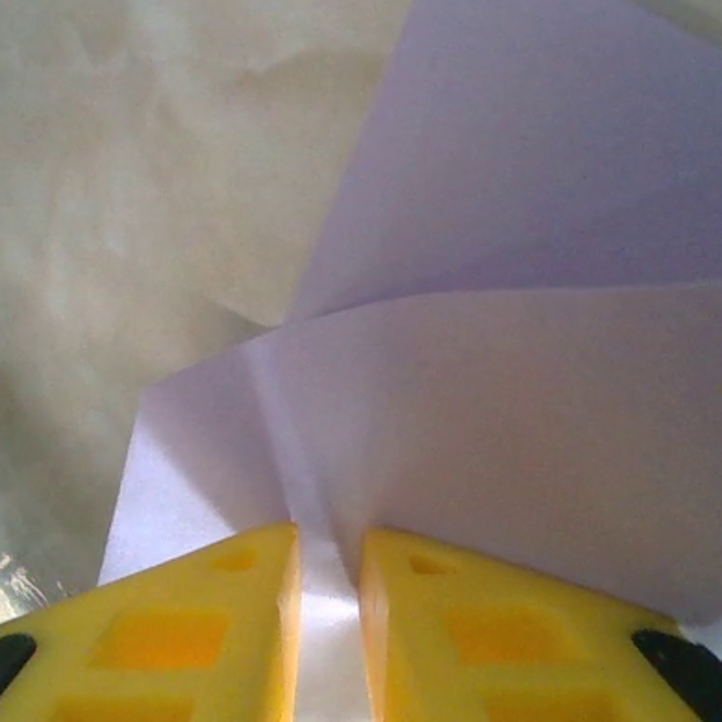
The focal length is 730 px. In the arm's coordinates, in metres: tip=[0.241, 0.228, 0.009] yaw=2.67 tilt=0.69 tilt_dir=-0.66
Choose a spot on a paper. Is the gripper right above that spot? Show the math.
Paper: at (702, 448)
Going straight down, the gripper lands at: (347, 560)
Offset right in the image: about 0.038 m
Offset up in the image: about 0.031 m
Image right, in the arm's axes = (cos(yaw), sin(yaw)) = (cos(2.67), sin(2.67)) = (-0.891, 0.454)
Image up, in the arm's axes = (-sin(yaw), cos(yaw)) = (-0.454, -0.891)
Move = offset right * image right + offset up * image up = 0.038 * (-0.891, 0.454) + 0.031 * (-0.454, -0.891) = (-0.048, -0.010) m
Target = tip + move = (0.241, 0.228) + (-0.048, -0.010) = (0.193, 0.218) m
Distance to move = sqrt((-0.048)^2 + (-0.010)^2) = 0.049 m
Lined up (within 0.02 m)? 0.049 >= 0.02, so no
